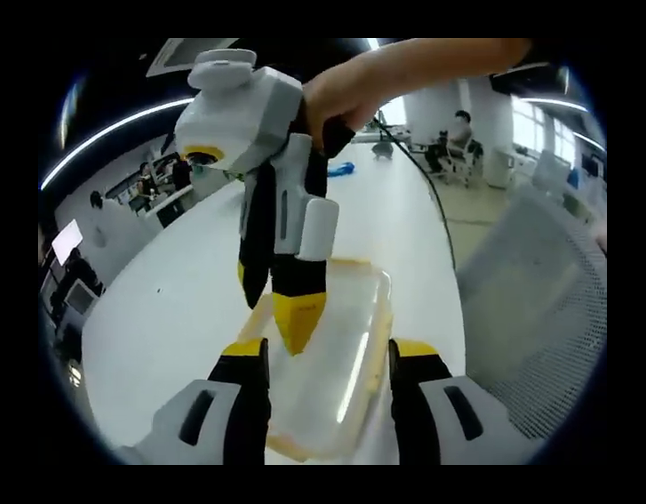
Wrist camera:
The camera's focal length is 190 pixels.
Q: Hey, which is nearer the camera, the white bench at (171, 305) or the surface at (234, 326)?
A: surface at (234, 326)
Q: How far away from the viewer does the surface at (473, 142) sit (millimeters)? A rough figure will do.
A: 2025
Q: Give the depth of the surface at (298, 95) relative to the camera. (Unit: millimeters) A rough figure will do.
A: 83
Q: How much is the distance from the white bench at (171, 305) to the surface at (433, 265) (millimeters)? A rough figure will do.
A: 490
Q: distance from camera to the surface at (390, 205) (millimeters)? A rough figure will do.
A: 434
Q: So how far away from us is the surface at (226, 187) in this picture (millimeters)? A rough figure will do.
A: 1043
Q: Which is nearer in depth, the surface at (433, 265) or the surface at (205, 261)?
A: surface at (433, 265)
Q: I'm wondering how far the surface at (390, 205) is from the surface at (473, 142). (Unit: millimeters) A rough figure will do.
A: 3245
